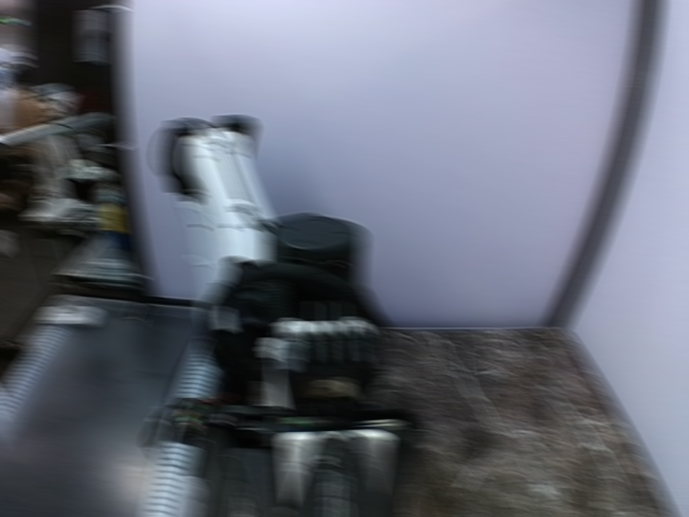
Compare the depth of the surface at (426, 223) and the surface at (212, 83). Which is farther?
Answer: the surface at (426, 223)
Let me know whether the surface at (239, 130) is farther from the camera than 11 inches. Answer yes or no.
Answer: yes
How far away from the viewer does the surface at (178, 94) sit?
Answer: approx. 21.9 inches
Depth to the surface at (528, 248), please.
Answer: approx. 28.9 inches
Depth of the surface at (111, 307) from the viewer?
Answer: approx. 28.5 inches
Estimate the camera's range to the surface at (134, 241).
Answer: approx. 26.6 inches
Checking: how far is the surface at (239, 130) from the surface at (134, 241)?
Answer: approx. 16.5 inches
